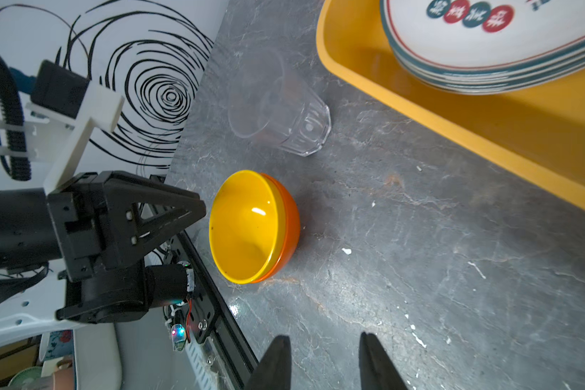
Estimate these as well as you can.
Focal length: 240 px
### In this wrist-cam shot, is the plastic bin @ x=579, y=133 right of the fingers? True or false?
True

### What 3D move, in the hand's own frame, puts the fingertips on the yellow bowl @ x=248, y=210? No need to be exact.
Left 9 centimetres, down 5 centimetres and forward 21 centimetres

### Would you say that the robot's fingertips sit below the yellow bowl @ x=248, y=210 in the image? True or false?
True

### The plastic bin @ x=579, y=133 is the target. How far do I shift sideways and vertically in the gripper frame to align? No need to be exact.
Right 17 centimetres and up 6 centimetres

